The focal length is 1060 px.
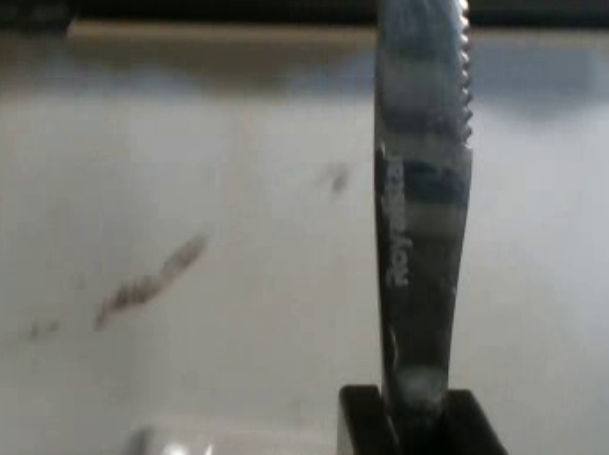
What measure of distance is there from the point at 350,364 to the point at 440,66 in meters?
0.222

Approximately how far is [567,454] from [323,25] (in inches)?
7.00

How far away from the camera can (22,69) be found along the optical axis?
35.9 cm

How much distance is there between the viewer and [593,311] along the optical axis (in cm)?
38.7

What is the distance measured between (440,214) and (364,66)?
0.730 feet

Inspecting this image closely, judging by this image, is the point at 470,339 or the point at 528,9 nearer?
the point at 528,9

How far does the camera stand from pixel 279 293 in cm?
36.7

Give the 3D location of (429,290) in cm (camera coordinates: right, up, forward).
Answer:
(1.9, -1.0, 16.7)

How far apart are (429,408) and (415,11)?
0.062 m

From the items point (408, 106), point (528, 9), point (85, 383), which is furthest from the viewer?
point (85, 383)

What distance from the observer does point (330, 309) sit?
37.0 cm

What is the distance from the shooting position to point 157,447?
342 mm

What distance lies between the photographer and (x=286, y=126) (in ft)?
1.224

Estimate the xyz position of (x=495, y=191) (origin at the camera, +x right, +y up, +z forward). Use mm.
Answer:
(67, 13, 385)

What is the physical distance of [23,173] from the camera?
35.6 centimetres

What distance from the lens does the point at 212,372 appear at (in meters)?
0.361

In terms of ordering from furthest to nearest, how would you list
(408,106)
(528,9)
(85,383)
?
(85,383), (528,9), (408,106)

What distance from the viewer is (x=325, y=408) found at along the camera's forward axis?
365mm

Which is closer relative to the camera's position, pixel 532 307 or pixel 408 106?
pixel 408 106

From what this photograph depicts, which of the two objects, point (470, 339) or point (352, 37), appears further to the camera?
point (470, 339)

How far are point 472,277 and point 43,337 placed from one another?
150 mm

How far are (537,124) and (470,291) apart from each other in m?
0.065

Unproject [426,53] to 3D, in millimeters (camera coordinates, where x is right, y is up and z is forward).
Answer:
(17, 25, 158)
